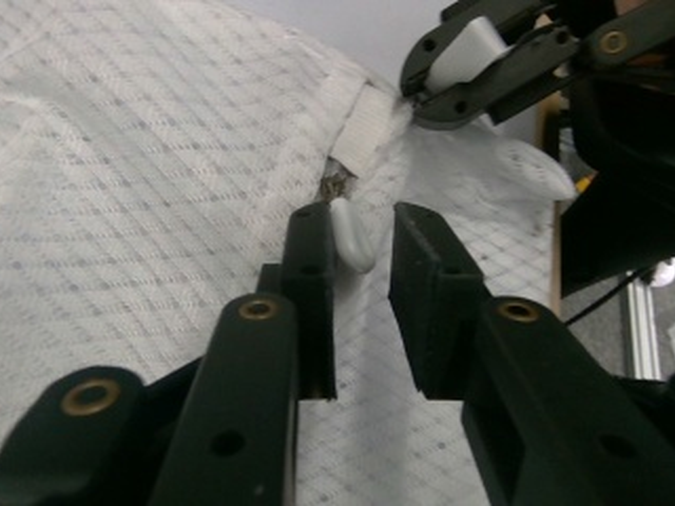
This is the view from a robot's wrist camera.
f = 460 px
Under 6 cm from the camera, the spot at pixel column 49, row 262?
no
